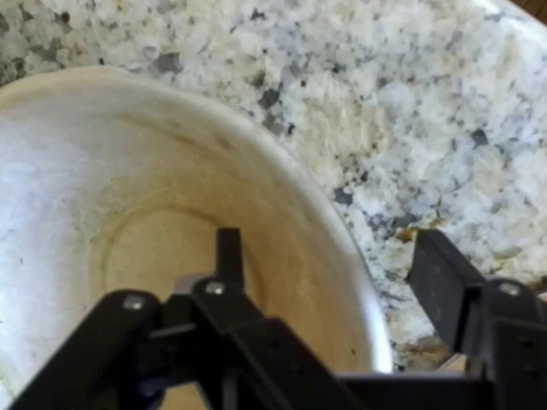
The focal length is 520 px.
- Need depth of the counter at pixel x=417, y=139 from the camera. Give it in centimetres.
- Approx. 20.8 centimetres
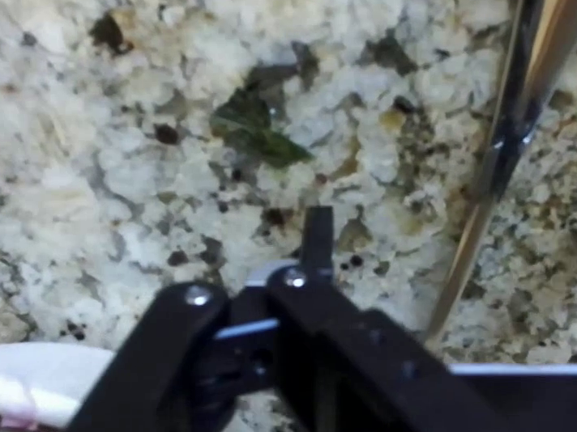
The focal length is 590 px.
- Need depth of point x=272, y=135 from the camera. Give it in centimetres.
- Approx. 15.8 centimetres
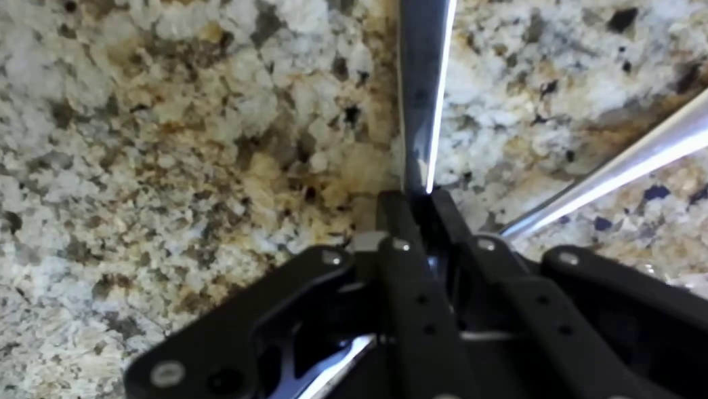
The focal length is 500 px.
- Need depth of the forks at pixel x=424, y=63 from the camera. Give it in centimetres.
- Approx. 15.2 centimetres
